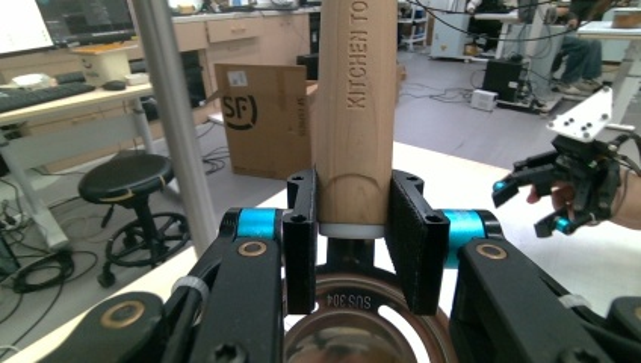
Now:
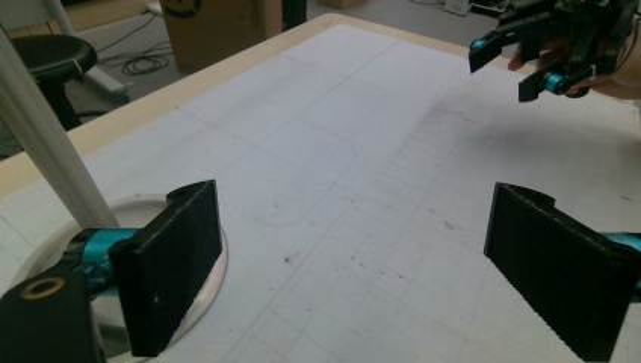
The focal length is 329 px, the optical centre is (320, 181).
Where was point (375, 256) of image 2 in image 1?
out of view
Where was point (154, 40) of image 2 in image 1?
[213, 145]
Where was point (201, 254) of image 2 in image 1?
on the gripper
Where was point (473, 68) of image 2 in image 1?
[497, 205]
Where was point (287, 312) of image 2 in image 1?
out of view
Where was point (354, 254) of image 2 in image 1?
out of view
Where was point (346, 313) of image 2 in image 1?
out of view
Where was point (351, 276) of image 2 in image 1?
out of view
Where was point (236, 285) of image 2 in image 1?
out of view
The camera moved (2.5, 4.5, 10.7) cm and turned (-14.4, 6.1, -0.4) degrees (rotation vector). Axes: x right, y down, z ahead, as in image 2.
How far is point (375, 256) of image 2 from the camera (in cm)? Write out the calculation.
Match in image 1: out of view, so can't triangulate
Depth by eye ≈ 26.7 cm
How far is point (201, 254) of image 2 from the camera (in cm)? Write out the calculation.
Match in image 1: it moves with the camera, so can't triangulate
Depth by eye ≈ 8.5 cm
